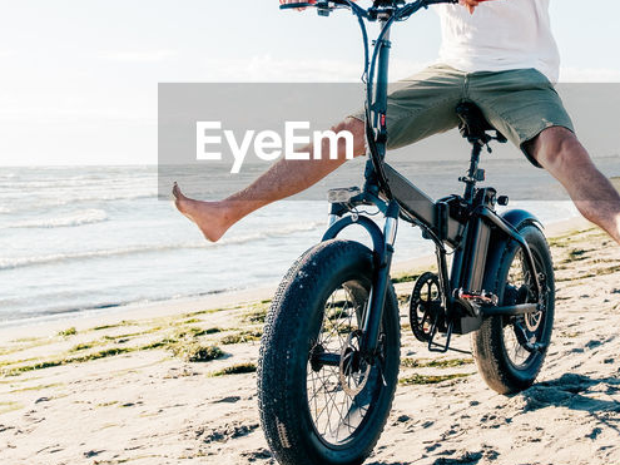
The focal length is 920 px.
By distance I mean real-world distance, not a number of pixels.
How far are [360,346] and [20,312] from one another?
7304 millimetres

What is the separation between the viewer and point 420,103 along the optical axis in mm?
3778

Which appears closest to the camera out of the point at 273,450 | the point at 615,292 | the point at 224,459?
the point at 273,450

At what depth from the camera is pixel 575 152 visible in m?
3.55

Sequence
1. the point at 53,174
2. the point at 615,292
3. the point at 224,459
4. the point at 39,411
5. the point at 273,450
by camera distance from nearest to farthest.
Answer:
the point at 273,450 → the point at 224,459 → the point at 39,411 → the point at 615,292 → the point at 53,174

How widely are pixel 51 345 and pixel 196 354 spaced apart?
1954 mm

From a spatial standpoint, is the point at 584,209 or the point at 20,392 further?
the point at 20,392

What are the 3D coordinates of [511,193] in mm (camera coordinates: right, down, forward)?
(5121, -981, 22942)

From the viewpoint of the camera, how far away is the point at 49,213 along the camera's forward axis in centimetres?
2298

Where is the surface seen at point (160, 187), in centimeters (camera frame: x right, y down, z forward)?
(-546, -173, 3488)

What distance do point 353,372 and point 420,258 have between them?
8725 millimetres

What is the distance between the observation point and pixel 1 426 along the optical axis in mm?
4721

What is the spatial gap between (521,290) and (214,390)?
174 centimetres

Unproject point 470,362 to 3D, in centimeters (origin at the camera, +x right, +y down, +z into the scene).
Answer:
(88, 71, 505)

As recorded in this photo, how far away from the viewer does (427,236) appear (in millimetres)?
3782

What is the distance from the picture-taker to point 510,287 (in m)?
4.24

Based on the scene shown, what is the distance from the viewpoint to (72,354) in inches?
272

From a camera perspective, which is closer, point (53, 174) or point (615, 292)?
point (615, 292)

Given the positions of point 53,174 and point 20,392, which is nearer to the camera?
point 20,392

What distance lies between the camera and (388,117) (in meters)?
3.71

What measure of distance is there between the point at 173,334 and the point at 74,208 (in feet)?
58.3

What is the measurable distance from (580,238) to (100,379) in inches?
308

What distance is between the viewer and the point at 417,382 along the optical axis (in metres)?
4.71
